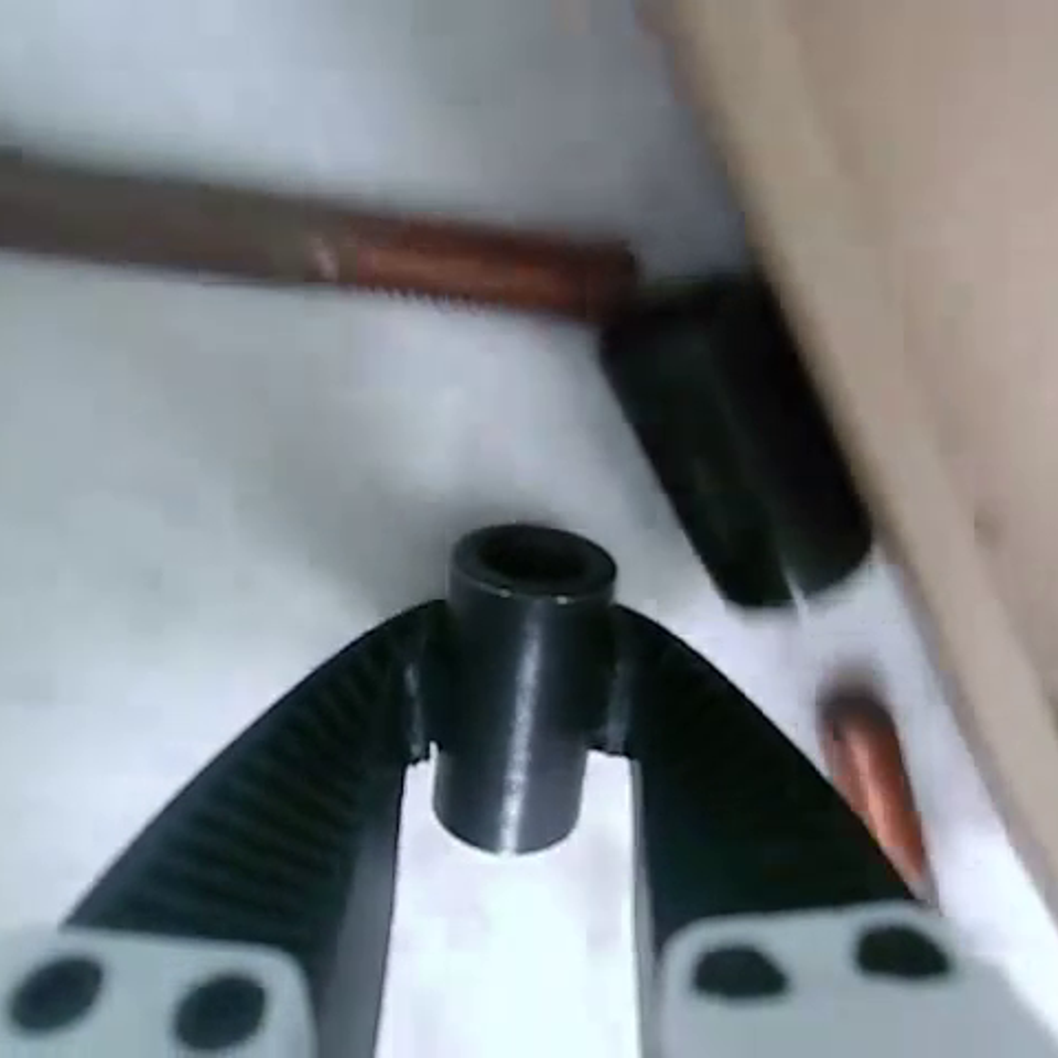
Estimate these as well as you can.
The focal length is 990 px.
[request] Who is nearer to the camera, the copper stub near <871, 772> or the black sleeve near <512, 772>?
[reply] The black sleeve
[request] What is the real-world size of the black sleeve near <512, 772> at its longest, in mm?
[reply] 41 mm
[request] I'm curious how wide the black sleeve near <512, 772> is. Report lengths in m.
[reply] 0.026 m
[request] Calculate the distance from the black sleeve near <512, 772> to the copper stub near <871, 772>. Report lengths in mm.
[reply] 56 mm
